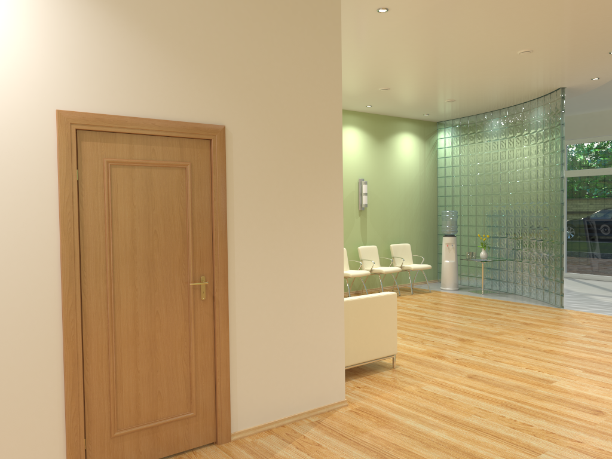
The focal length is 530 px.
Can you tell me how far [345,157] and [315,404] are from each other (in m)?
6.17

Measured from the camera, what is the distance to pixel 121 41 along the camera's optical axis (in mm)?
3100

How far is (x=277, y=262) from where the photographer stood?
3790 millimetres

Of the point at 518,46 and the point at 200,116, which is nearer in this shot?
the point at 200,116

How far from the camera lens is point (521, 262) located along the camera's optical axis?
928 centimetres

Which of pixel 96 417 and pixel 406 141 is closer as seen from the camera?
pixel 96 417

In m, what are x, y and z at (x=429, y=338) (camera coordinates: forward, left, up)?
(6.34, -1.48, -1.31)

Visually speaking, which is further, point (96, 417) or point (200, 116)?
point (200, 116)

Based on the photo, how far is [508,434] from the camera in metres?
3.64

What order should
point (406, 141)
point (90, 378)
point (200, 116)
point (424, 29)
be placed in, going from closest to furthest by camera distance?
point (90, 378) → point (200, 116) → point (424, 29) → point (406, 141)

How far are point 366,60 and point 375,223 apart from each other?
13.8ft

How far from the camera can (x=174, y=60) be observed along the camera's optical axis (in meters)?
3.30

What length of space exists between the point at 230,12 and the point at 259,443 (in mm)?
2878

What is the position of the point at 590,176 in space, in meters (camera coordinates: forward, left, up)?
(11.20, -6.02, 1.12)

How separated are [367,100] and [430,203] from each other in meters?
3.17

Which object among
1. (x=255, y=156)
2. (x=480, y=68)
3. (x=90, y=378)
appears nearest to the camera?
(x=90, y=378)

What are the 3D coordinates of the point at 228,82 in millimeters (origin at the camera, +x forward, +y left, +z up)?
(3522, 518, 975)

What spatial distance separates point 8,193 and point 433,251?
9.34 metres

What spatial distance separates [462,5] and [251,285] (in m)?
3.13

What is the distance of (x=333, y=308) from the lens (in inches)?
162

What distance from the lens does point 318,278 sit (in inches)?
158

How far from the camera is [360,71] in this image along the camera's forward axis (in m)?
6.90

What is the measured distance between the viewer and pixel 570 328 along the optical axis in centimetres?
677
